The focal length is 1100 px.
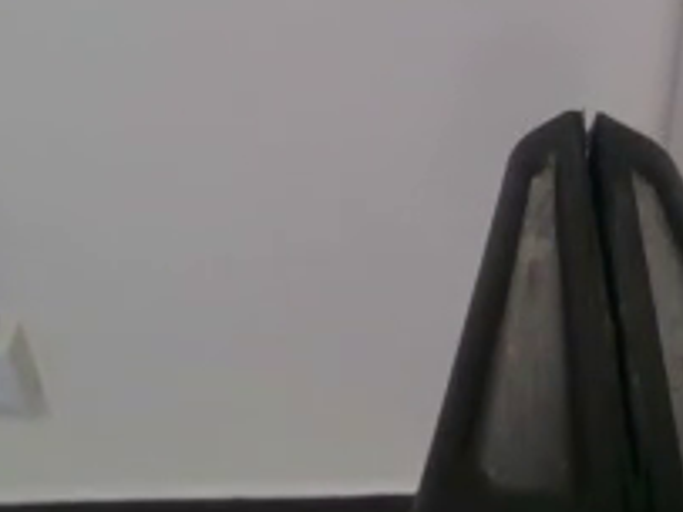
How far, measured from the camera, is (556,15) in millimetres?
722

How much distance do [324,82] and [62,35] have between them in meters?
0.175

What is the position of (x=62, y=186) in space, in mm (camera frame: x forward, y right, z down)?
(849, -201, -52)

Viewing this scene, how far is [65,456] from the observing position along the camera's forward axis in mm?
1058

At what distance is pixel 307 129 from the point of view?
80.0 centimetres

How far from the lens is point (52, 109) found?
2.635 ft

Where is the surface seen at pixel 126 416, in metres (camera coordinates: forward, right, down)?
(1.017, -0.184, 0.139)

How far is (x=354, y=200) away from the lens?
839 millimetres

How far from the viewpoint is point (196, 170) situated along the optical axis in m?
0.830

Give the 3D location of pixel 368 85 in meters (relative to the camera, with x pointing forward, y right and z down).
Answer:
(0.770, 0.020, -0.118)

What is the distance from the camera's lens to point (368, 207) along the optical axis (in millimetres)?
841

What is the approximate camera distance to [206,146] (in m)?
0.815

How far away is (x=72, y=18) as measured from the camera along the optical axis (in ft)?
2.475

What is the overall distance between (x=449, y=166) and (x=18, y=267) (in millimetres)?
348
